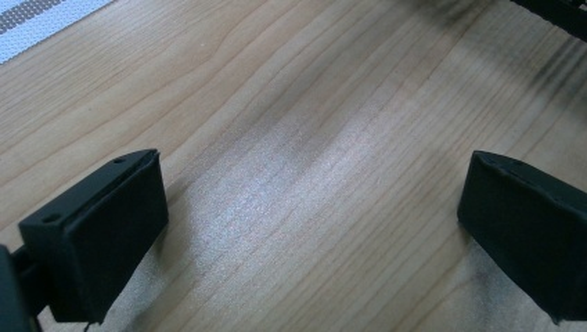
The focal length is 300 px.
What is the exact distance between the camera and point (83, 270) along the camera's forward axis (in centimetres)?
5.8

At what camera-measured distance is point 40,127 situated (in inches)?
4.71

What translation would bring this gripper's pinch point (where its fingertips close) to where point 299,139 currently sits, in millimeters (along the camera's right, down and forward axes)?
(-7, -13, 7)

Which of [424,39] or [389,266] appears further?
[424,39]

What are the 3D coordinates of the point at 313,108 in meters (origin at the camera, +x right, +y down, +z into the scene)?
(0.008, -0.024, 0.124)

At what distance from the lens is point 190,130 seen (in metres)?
0.120

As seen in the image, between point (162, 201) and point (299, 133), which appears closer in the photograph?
point (162, 201)

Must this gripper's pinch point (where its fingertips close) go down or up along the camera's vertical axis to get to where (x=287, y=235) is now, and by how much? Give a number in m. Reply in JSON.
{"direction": "down", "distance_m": 0.023}

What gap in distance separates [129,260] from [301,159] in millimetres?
66

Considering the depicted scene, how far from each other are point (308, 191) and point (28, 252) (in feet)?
0.258

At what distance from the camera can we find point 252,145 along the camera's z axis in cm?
11.8

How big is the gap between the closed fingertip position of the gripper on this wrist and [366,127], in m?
0.028

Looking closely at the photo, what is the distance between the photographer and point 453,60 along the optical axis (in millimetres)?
133

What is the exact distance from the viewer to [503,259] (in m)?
0.076

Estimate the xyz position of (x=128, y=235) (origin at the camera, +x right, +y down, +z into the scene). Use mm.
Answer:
(-40, 17, 71)

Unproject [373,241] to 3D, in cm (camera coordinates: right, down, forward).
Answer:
(2.8, 2.6, 10.6)

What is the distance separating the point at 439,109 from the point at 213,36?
0.104 meters

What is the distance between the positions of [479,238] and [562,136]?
75 millimetres

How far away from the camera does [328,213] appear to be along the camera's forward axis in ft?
0.358

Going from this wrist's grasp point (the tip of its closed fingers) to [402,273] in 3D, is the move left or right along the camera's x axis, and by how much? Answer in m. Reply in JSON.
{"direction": "right", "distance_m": 0.027}

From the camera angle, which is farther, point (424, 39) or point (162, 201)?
point (424, 39)

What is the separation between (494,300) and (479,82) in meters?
0.088

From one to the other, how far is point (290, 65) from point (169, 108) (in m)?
0.054

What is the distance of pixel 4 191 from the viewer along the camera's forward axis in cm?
11.0

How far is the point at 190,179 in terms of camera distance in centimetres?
11.3
